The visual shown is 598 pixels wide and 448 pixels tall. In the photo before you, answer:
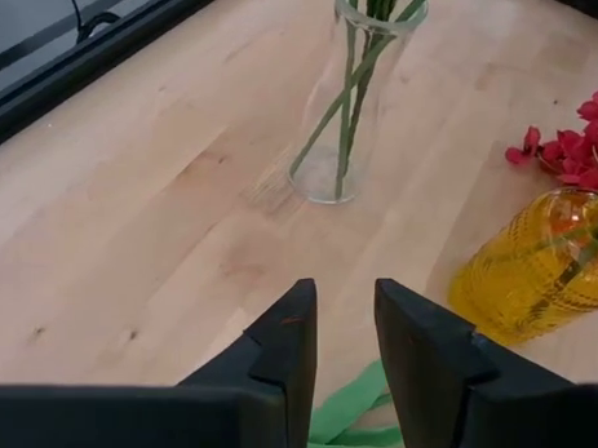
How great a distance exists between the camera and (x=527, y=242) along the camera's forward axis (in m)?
0.220

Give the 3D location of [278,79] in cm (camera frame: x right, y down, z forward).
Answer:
(-1.8, -12.5, 36.4)

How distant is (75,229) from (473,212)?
0.282 m

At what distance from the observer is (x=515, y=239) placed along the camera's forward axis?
9.04 inches

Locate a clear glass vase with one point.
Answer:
[344, 150]

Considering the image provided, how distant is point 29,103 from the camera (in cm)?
29.5

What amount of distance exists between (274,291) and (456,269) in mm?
130

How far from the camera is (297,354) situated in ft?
0.224

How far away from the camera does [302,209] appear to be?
0.982 feet

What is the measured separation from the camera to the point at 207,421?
0.034 meters

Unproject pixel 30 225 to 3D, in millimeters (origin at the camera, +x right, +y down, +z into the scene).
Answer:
(-170, 1, 265)

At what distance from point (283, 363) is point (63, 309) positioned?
0.224 metres

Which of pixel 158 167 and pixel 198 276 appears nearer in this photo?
pixel 198 276

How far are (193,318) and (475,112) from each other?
30.4cm

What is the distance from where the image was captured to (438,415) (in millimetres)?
67

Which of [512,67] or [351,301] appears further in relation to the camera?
[512,67]

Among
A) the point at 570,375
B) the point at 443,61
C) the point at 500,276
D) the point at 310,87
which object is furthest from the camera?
the point at 443,61

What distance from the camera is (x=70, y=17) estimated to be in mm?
1656
